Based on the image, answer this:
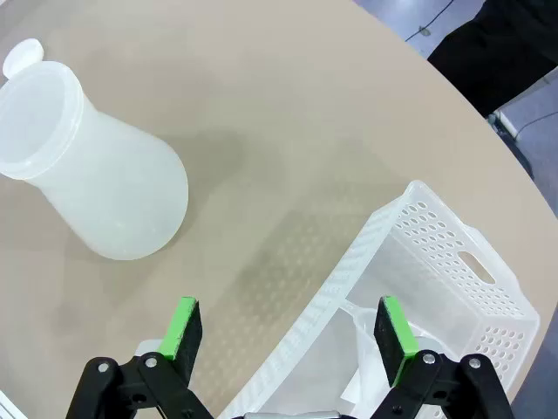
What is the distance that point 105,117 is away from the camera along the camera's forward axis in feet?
0.42

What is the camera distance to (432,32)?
1.41m

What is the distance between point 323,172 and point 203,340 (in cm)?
17.9

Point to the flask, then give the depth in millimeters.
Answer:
[97,175], 124 millimeters

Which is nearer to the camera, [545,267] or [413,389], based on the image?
[413,389]

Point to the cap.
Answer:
(22, 57)

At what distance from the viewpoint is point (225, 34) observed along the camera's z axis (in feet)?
0.93

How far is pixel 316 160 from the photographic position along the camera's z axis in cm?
28.1

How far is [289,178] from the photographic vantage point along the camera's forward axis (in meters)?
0.27

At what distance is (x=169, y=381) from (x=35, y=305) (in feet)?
0.79

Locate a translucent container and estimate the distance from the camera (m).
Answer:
(370, 360), 0.266 m

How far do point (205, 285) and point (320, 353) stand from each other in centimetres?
11.7

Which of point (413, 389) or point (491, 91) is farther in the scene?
point (491, 91)

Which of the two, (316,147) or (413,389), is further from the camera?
(316,147)

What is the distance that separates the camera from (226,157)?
0.875 feet

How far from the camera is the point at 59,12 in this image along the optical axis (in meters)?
0.25

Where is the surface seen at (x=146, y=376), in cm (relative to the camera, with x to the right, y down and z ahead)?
(-4.1, 4.9, 8.1)

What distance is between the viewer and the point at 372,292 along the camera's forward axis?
27.5 centimetres

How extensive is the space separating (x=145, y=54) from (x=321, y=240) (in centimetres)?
24.8

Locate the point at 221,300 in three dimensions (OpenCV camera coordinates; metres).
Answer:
(-0.050, 0.071, 0.251)
